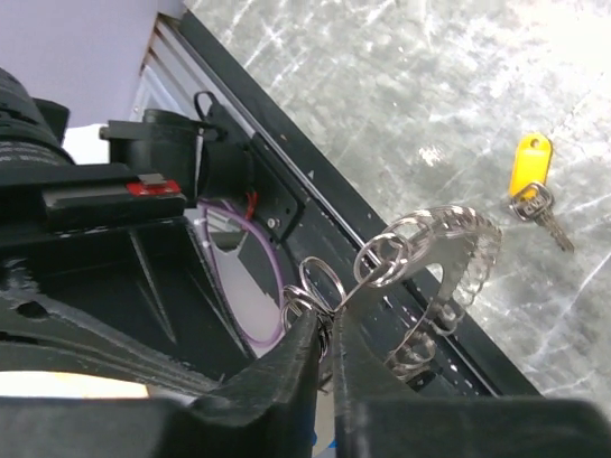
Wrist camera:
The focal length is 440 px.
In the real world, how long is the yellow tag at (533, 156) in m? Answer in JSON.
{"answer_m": 0.036}

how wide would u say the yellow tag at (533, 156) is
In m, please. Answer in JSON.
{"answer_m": 0.022}

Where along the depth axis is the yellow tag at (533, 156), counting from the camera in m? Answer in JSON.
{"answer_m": 0.299}

